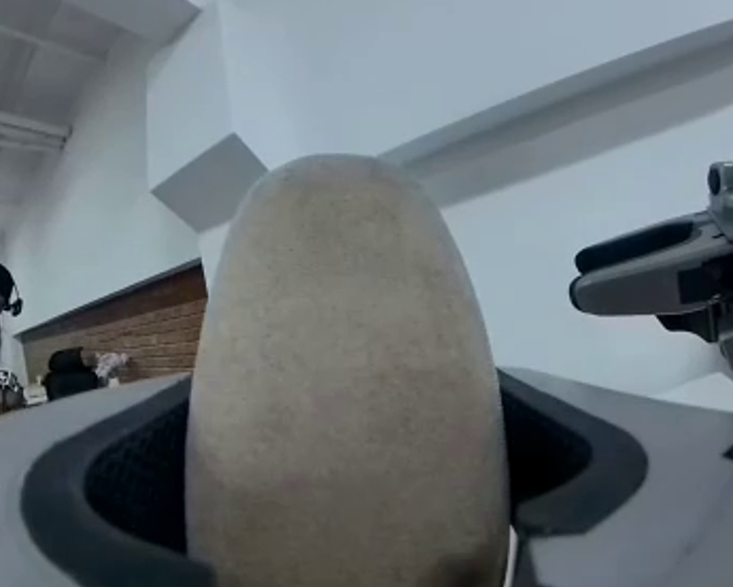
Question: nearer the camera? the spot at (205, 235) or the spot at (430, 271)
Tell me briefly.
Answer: Looks like the spot at (430, 271).

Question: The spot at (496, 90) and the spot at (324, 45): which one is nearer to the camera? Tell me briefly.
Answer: Going with the spot at (496, 90).

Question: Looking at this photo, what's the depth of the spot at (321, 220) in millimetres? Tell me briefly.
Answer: It's roughly 95 mm from the lens.

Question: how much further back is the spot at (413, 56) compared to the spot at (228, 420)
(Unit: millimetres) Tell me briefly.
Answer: 539 mm.

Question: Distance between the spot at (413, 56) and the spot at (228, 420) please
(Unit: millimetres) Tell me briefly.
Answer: The distance is about 809 mm.

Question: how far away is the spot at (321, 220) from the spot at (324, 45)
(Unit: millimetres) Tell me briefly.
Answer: Estimated: 900 mm.

